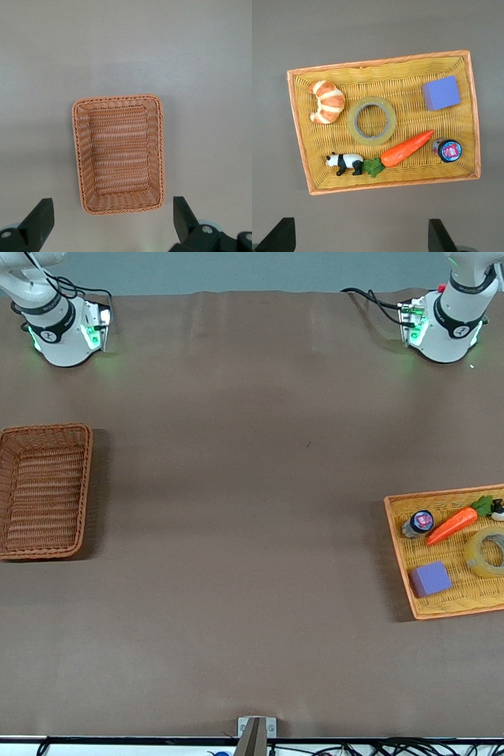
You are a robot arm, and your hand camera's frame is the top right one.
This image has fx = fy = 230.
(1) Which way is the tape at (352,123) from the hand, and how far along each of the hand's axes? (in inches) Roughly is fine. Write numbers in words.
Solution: Left by two inches, up by three inches, forward by fourteen inches
